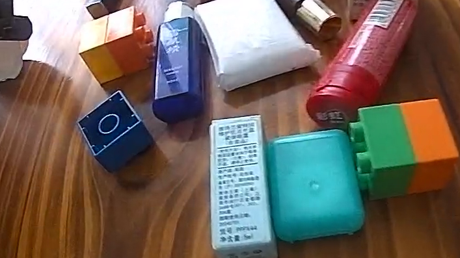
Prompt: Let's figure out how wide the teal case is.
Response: Roughly 3.8 cm

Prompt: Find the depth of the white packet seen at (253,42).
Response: Roughly 22.1 cm

